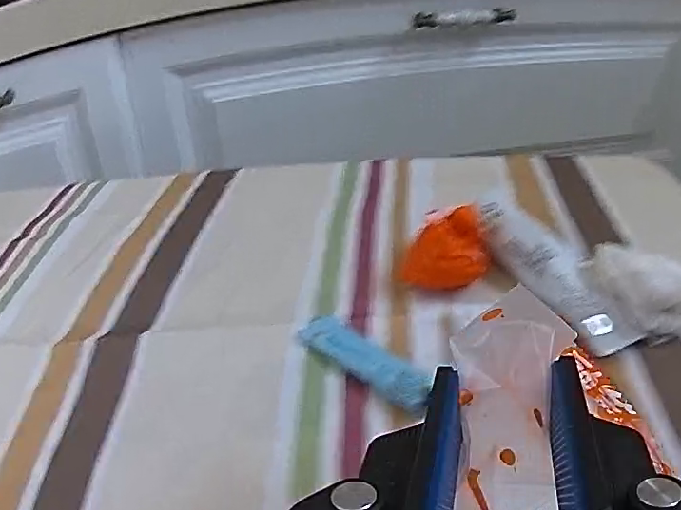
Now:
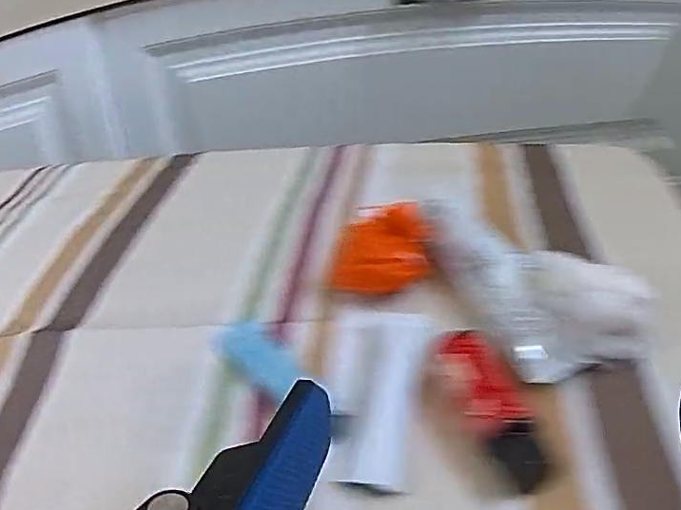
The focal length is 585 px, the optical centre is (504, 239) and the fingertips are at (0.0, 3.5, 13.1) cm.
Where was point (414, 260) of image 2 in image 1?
[478, 257]
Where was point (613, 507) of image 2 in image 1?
out of view
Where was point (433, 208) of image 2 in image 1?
[488, 211]
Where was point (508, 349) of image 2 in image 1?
[579, 327]
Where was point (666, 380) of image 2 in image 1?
out of view
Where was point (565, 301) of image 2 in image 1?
[622, 285]
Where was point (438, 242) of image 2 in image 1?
[498, 241]
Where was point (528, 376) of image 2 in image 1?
[596, 351]
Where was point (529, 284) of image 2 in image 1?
[582, 274]
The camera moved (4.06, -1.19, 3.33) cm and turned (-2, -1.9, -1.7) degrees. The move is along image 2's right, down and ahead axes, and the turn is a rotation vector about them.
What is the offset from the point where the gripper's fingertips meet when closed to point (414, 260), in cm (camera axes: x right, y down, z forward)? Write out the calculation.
In image 1: (478, 257)
Lens distortion: small
Without the rotation = (478, 257) rotated by (2, 1.9, 1.7) degrees = (497, 236)
Disparity in x = 497 − 414 = 83 px
Pixels from centre = 497 − 504 = -7 px
Depth = (focal length × move right − pixels from centre × move ahead) ÷ disparity = (585 × 4.06 − (-7) × 3.33) ÷ 83 = (2375.1 − (-23.31)) ÷ 83 = 2398.41 ÷ 83 = 28.9 cm
Right of the camera = (x − centre x) × depth ÷ focal length = (414 − 504) × 28.9 ÷ 585 = -4.4 cm
Down from the camera = (y − centre y) × depth ÷ focal length = (260 − 239) × 28.9 ÷ 585 = 1.0 cm
From the fingertips = (right, down, depth) − fingertips = (-4.4, 1.0, 28.9) − (0.0, 3.5, 13.1) = (-4.4, -2.5, 15.8) cm
Would the fingertips close on that exact spot? no
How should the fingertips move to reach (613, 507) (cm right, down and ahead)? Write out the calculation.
In image 1: out of view, so can't triangulate
Depth by eye ≈ 19.0 cm
Right of the camera ≈ 3.9 cm
Down from the camera ≈ 9.6 cm
From the fingertips = (right, down, depth) − fingertips = (3.9, 9.6, 19.0) − (0.0, 3.5, 13.1) = (3.9, 6.1, 5.9) cm
Would the fingertips close on that exact spot? no
